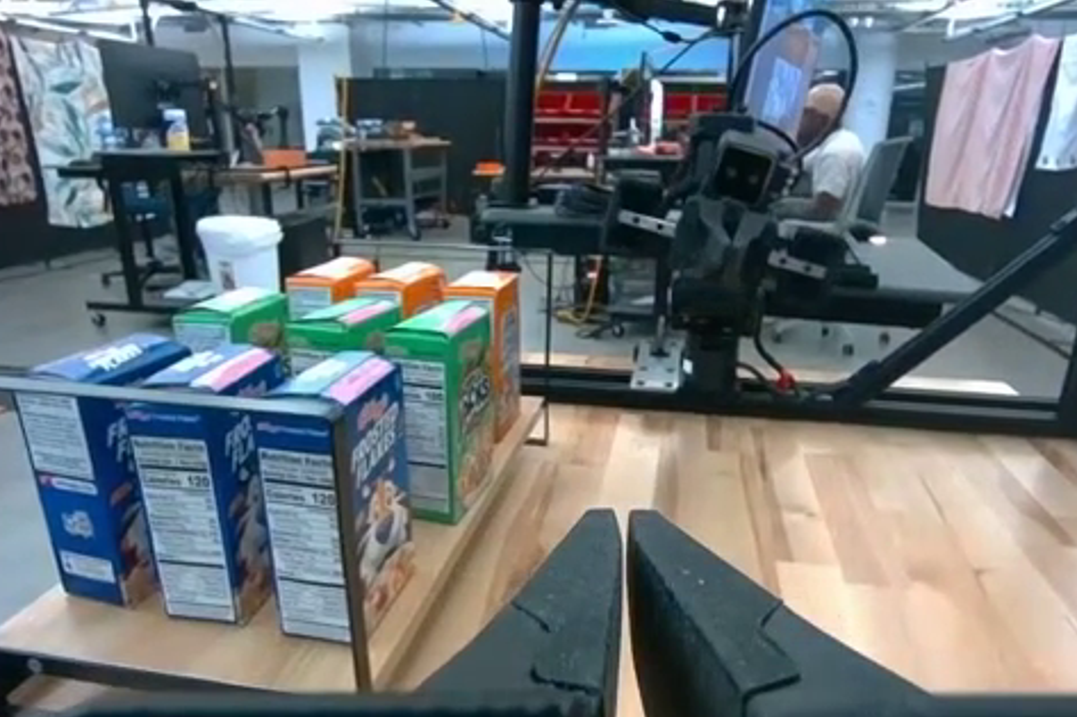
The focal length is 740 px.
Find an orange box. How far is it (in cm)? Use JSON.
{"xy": [490, 287], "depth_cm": 54.6}
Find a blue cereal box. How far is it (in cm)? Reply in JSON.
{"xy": [333, 449], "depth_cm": 27.2}
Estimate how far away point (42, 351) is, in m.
3.693
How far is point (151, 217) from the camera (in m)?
4.535
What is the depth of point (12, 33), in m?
4.974
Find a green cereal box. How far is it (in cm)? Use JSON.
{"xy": [440, 340], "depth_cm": 42.2}
